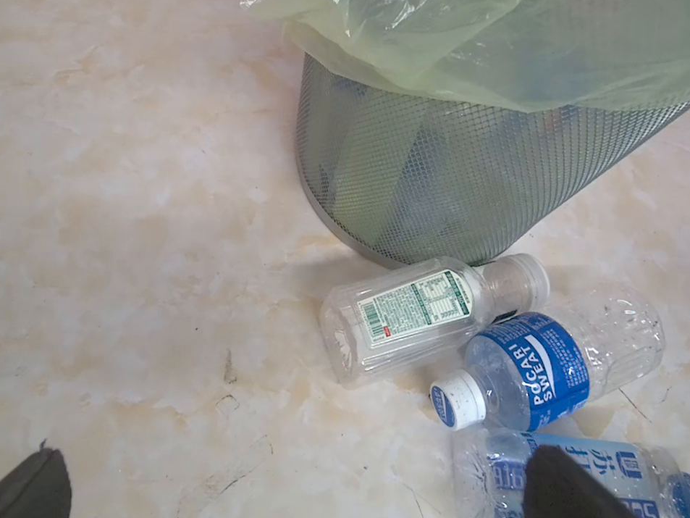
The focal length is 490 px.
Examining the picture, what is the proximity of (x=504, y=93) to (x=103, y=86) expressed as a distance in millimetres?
359

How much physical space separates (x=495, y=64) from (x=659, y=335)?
0.838 feet

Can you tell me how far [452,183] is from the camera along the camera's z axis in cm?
28.3

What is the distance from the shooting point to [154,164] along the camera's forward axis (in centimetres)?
38.5

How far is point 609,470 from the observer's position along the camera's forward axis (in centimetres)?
31.2

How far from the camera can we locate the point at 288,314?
1.194 ft

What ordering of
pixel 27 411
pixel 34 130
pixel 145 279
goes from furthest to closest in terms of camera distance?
1. pixel 34 130
2. pixel 145 279
3. pixel 27 411

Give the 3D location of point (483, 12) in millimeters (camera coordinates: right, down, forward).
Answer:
(44, -74, 154)

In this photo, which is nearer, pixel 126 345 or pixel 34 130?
pixel 126 345

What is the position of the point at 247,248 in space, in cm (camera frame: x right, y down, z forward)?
(-7.7, -0.9, 37.6)

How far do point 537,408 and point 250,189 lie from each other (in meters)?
0.250

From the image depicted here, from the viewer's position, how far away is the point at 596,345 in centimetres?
33.8

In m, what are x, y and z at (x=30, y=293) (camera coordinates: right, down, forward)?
(-0.224, 0.022, 0.325)

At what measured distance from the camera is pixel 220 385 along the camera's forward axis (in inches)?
13.12

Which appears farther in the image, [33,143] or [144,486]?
[33,143]

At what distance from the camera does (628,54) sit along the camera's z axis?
0.551ft

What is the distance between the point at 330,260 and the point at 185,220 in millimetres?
119

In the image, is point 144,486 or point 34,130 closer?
point 144,486

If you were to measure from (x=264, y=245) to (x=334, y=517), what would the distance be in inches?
7.04

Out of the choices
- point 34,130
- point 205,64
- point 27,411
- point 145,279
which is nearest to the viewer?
point 27,411

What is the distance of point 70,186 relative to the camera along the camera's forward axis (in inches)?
14.22

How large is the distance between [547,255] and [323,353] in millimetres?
212

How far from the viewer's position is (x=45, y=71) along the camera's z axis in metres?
0.396
